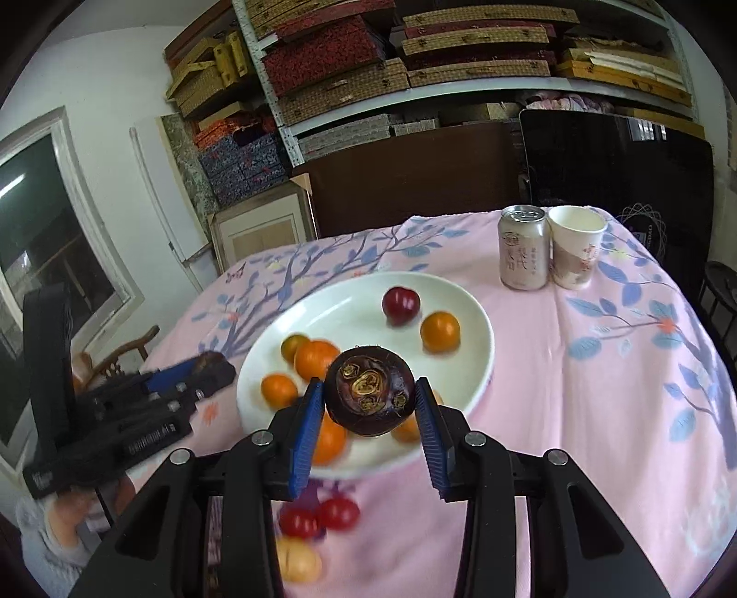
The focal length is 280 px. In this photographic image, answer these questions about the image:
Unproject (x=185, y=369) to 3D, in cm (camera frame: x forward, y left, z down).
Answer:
(19.1, 15.0, 4.5)

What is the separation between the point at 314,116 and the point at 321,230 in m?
0.507

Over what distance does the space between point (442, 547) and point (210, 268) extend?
1.634 metres

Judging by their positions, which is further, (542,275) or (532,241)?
(542,275)

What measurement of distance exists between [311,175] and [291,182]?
0.297ft

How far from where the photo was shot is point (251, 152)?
1.154m

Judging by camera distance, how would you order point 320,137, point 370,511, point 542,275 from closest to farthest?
point 370,511 < point 542,275 < point 320,137

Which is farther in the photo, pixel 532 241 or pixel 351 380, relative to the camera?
pixel 532 241

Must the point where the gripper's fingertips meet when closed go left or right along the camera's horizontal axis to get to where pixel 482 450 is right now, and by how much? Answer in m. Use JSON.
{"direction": "right", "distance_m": 0.031}

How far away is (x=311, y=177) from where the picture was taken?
108.7 cm

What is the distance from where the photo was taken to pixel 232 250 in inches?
52.06

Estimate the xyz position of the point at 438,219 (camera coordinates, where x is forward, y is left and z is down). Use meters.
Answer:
(0.521, -0.133, -0.184)

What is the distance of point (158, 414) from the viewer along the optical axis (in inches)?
4.27

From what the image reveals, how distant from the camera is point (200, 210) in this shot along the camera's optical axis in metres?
1.290

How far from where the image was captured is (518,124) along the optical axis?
0.736 meters

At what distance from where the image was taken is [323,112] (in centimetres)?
90.0

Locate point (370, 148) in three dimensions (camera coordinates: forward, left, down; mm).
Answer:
(962, 1, -635)

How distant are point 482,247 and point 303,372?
1.038 feet

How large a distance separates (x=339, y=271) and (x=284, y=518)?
37.5 cm

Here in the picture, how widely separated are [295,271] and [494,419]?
1.400 ft

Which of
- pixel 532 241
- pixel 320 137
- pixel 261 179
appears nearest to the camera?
pixel 532 241

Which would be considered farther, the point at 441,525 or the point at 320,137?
the point at 320,137

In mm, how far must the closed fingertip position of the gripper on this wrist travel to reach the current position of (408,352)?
157

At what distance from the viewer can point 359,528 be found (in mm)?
163

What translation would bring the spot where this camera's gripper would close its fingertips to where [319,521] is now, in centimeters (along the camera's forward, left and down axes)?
(2.9, 3.7, 11.0)

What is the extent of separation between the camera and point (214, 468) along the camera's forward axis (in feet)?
0.214

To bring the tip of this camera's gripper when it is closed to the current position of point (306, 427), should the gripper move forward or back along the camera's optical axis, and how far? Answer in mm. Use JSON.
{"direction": "back", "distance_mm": 41}
